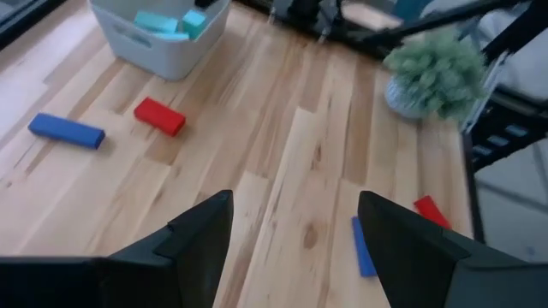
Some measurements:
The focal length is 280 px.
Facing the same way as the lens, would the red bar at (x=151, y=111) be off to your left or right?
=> left
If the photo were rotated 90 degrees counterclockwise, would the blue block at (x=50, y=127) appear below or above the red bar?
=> below
